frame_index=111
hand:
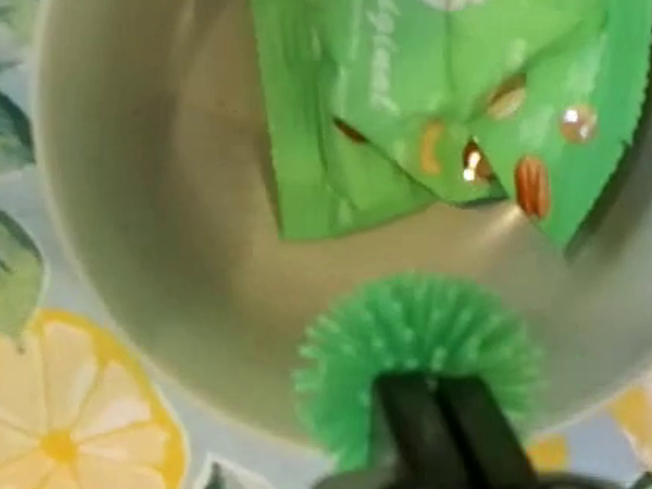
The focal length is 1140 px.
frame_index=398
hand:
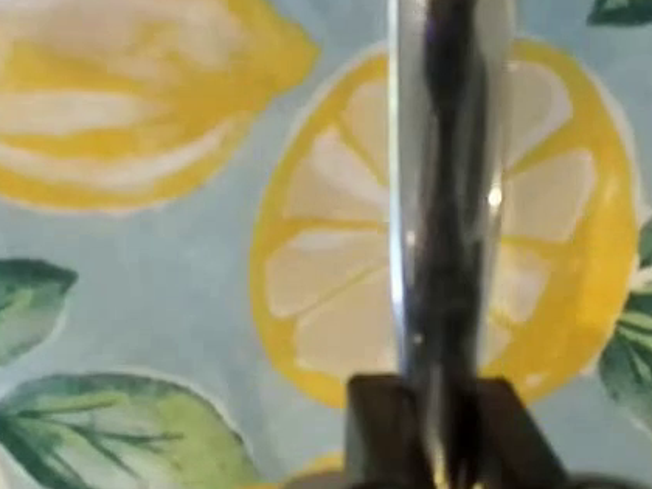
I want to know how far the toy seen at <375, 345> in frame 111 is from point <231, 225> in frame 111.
distance from the toy seen at <375, 345> in frame 111 to point <231, 225> in frame 111 is roughly 109 millimeters
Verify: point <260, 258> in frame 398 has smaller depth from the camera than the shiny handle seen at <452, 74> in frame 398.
No.
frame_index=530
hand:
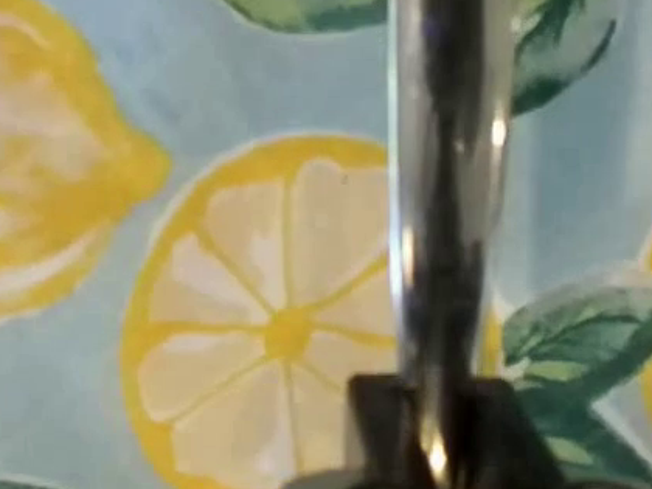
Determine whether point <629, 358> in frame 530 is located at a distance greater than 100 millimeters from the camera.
Yes.
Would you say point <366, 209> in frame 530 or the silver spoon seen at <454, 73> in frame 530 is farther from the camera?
Between point <366, 209> in frame 530 and the silver spoon seen at <454, 73> in frame 530, the more distant from the lens is point <366, 209> in frame 530.
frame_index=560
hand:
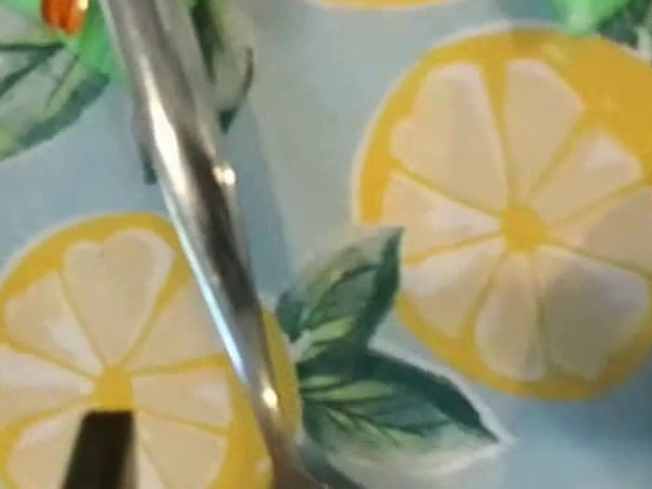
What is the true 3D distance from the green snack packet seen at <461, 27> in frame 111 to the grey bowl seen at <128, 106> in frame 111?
Taking depth into account, the green snack packet seen at <461, 27> in frame 111 and the grey bowl seen at <128, 106> in frame 111 are 74 millimeters apart.
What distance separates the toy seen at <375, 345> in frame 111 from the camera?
From the lens, the toy seen at <375, 345> in frame 111 is about 172 millimeters away.
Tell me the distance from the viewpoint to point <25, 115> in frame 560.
The z-distance from the camera to point <25, 115> in frame 560 is 242 millimeters.
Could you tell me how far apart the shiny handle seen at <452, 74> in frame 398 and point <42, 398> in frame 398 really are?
From the shiny handle seen at <452, 74> in frame 398 to point <42, 398> in frame 398 it is 121 millimeters.
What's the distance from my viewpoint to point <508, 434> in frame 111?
The estimated depth of point <508, 434> in frame 111 from the camera is 148 millimeters.
